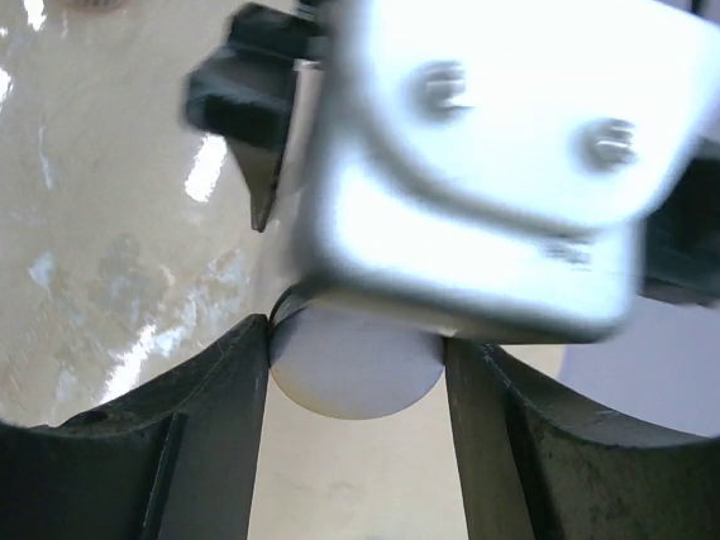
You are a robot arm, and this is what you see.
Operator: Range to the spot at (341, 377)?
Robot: 0.151 metres
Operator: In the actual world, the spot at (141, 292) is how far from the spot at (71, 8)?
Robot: 0.219 metres
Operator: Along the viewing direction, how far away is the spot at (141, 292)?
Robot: 0.386 metres
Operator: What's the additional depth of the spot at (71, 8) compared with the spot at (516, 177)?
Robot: 0.315 metres
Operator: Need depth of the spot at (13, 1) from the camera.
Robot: 0.350 metres
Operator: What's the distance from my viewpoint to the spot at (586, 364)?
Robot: 0.613 metres
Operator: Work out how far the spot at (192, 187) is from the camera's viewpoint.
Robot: 0.405 metres
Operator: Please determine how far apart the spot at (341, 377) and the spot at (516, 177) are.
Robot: 0.110 metres
